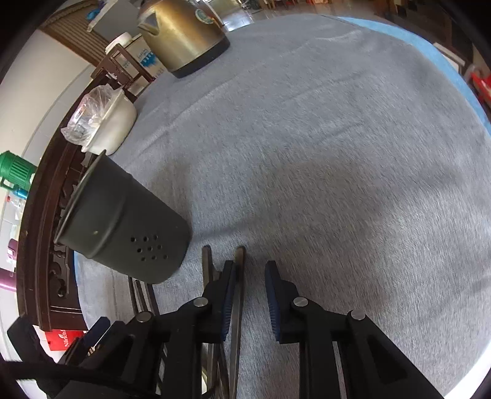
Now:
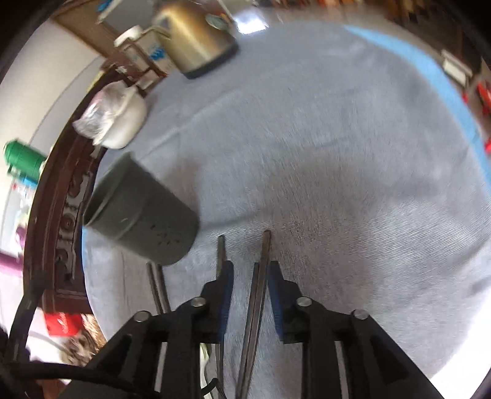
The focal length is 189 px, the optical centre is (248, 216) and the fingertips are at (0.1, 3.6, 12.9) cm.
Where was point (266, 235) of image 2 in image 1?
[272, 244]
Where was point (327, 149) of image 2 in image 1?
[338, 137]
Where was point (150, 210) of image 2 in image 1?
[127, 218]
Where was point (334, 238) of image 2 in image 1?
[358, 243]
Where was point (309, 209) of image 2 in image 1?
[325, 208]
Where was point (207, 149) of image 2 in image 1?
[198, 146]
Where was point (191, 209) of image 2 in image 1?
[181, 217]
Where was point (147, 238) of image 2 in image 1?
[128, 253]
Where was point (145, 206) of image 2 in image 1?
[121, 214]
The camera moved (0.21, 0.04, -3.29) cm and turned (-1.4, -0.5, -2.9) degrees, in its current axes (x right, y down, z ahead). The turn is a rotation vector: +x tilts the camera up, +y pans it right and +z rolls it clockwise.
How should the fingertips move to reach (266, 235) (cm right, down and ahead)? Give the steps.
In image 1: (272, 244)
Lens distortion: small
Without the rotation = (272, 244) rotated by (1.4, 0.5, 2.9) degrees = (272, 241)
Parallax in x = 272 − 266 = 6 px, too small to triangulate
Estimated depth ≈ 16.1 cm
Right of the camera = (x − centre x) × depth ÷ focal length = (266 − 248) × 16.1 ÷ 189 = 1.5 cm
Down from the camera = (y − centre y) × depth ÷ focal length = (235 − 216) × 16.1 ÷ 189 = 1.6 cm
From the fingertips = (right, down, depth) − fingertips = (1.5, 1.6, 16.1) − (0.1, 3.6, 12.9) = (1.4, -2.0, 3.2) cm
Is that point where the fingertips would close? no
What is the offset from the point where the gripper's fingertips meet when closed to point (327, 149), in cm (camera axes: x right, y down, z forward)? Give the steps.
In image 1: (338, 137)
Lens distortion: too large to triangulate
Estimated depth ≈ 16.0 cm
Right of the camera ≈ 7.5 cm
Down from the camera ≈ -6.3 cm
From the fingertips = (right, down, depth) − fingertips = (7.5, -6.3, 16.0) − (0.1, 3.6, 12.9) = (7.4, -9.9, 3.1) cm
Is that point where the fingertips would close? no
